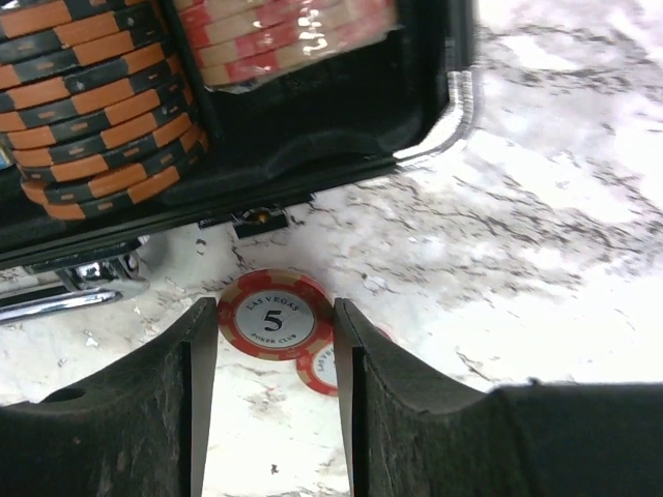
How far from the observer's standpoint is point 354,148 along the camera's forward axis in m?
0.093

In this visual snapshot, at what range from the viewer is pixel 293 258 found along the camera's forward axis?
0.151m

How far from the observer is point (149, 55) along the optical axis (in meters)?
0.080

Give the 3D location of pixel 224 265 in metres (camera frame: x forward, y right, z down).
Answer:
(0.150, -0.037, 0.006)

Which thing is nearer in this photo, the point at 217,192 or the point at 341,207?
the point at 217,192

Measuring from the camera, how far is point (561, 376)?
7.71 inches

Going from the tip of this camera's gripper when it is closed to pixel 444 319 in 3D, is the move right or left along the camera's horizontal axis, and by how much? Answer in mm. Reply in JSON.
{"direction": "right", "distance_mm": 60}

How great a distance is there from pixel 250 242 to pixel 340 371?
0.169ft

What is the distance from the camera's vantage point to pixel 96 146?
0.256ft

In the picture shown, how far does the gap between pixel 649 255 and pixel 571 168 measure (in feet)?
0.164

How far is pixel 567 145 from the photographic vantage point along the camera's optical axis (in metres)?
0.137

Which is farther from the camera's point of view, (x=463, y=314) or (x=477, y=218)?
(x=463, y=314)

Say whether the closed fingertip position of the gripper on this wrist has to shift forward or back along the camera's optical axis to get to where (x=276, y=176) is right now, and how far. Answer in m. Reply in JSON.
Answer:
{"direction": "back", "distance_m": 0.052}

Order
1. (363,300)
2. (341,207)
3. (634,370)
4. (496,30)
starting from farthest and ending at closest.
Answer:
(634,370), (363,300), (341,207), (496,30)

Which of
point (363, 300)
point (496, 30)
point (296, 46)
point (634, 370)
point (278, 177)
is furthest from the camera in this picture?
point (634, 370)

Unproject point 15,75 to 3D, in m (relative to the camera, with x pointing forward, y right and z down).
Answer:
(0.070, -0.052, -0.029)

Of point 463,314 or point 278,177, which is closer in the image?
point 278,177

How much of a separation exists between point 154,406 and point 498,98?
0.379ft

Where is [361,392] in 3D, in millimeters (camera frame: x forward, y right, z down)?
(85, 5, 27)

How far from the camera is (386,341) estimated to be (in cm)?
10.5

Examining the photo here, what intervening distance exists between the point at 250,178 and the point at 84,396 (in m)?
0.048

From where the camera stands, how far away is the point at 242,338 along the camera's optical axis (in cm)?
15.5

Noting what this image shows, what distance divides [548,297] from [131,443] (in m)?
0.153

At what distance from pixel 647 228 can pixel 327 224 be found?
0.106 metres

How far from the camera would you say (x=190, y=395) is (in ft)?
0.318

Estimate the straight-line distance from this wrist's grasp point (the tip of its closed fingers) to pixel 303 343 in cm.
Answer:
1.8

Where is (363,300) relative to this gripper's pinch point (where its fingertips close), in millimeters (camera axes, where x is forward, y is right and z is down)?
(16, 29, -1)
